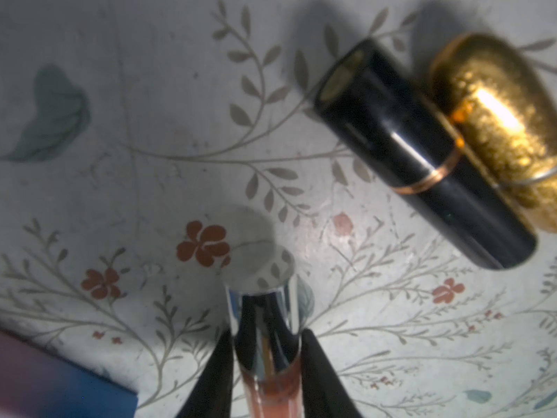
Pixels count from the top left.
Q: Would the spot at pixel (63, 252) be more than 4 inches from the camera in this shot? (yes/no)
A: no
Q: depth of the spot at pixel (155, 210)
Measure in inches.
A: Roughly 2.7 inches from the viewpoint.
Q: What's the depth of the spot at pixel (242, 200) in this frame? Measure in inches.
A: 2.8 inches.
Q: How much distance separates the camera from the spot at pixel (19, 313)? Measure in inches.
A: Maybe 2.9 inches.
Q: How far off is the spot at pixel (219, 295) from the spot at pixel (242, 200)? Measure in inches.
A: About 1.4 inches apart.
